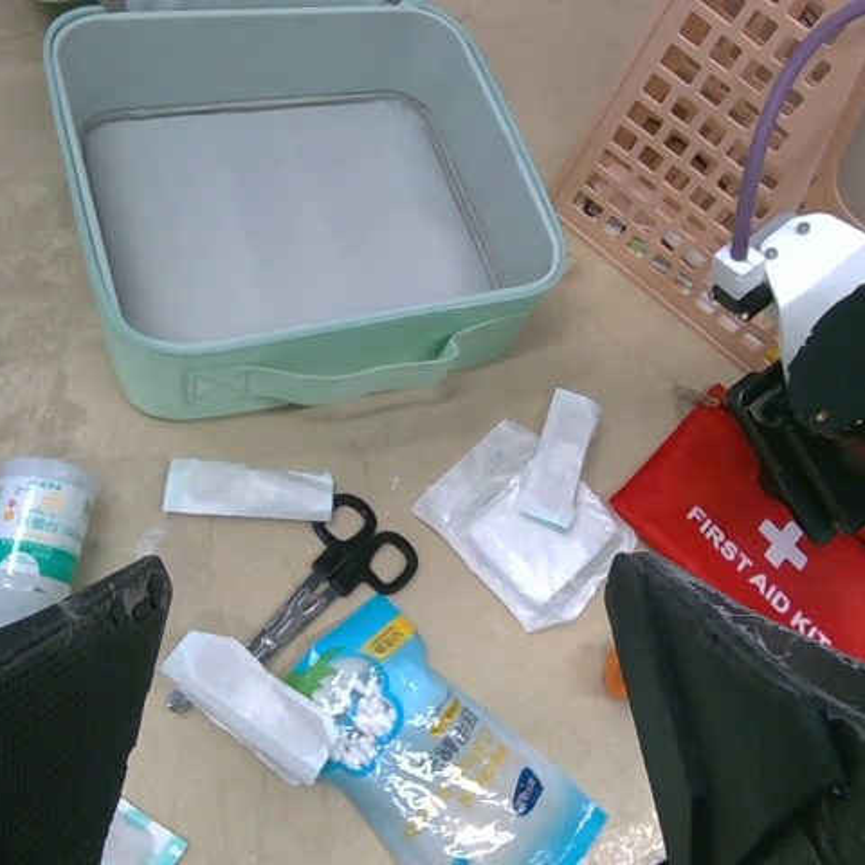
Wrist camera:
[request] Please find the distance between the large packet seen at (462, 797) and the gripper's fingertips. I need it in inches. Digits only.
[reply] 10.9
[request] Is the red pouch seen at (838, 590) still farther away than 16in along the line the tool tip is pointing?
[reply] nope
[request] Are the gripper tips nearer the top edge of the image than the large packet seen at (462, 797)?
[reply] yep
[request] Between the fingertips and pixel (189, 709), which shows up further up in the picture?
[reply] the fingertips
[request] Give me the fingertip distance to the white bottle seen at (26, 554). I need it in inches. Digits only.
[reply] 10.4
